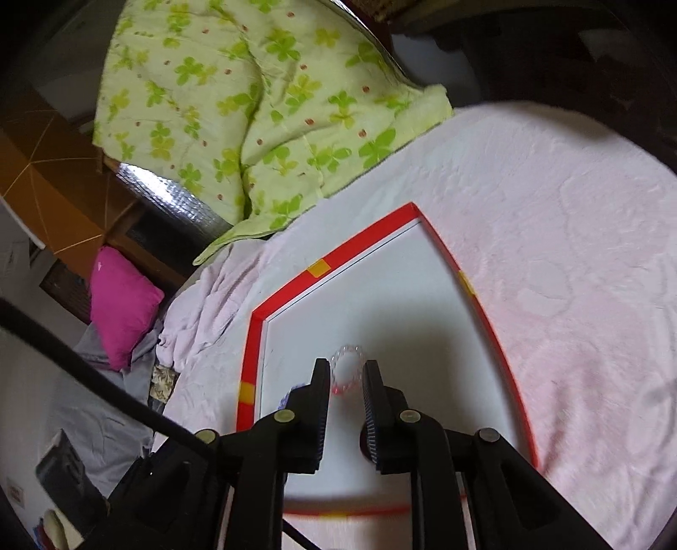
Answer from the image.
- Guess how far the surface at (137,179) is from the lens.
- 70.2 cm
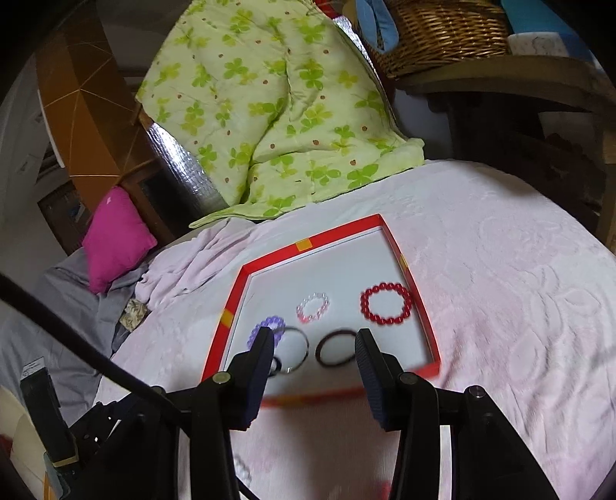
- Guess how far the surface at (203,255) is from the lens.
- 57.7 cm
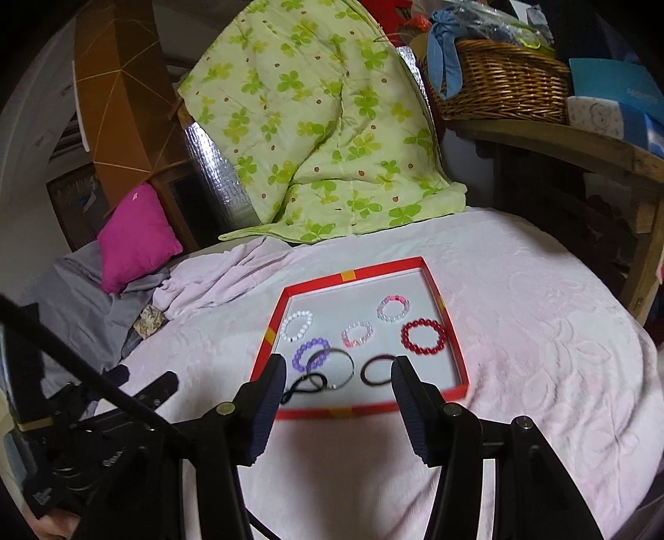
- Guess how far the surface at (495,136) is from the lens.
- 47.6 cm
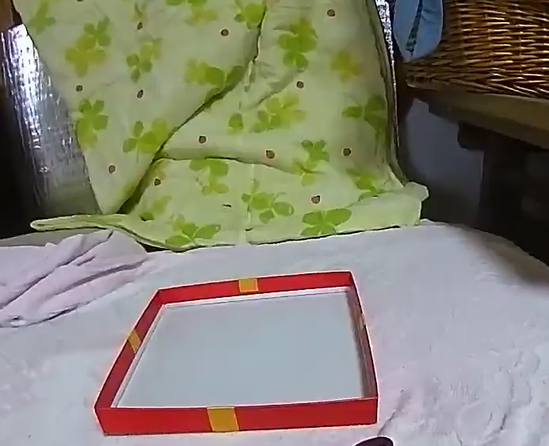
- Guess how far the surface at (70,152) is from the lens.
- 120.6 cm
